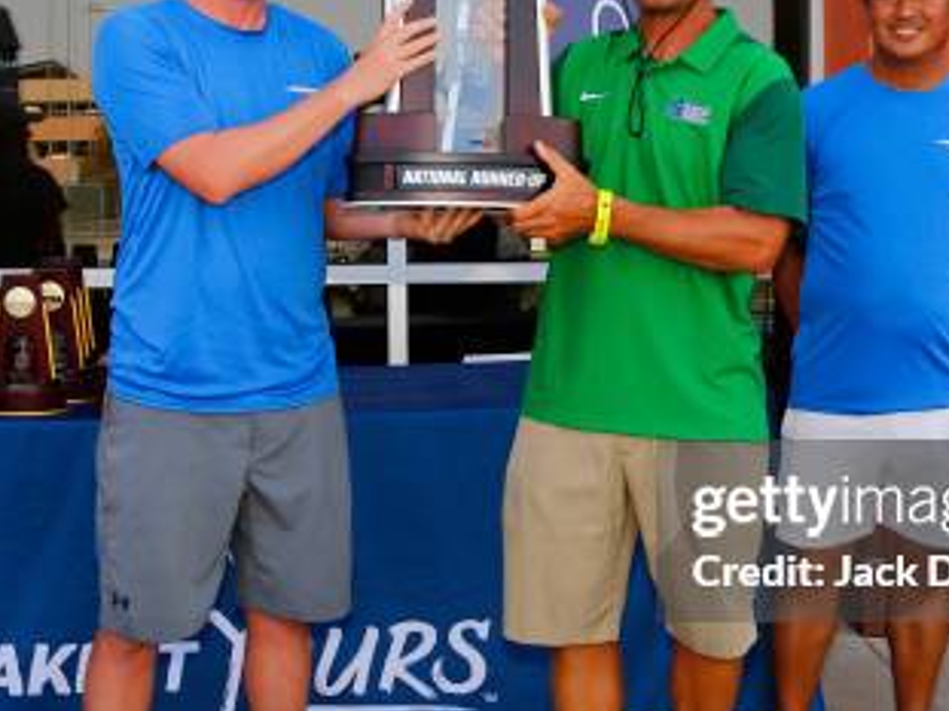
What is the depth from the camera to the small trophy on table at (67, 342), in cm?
382.4
